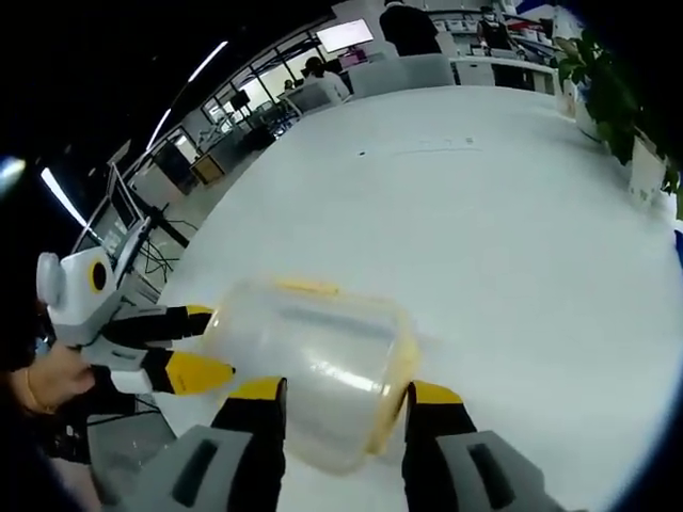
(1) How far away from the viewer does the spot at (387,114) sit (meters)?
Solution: approximately 0.515 m
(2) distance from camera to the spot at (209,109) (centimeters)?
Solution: approximately 366.8 cm
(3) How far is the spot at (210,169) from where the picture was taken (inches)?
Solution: approximately 148.3 in
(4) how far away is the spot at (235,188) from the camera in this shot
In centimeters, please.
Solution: approximately 64.1 cm
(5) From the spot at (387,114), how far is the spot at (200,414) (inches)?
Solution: approximately 30.8 in
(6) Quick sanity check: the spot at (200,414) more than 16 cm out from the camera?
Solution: yes
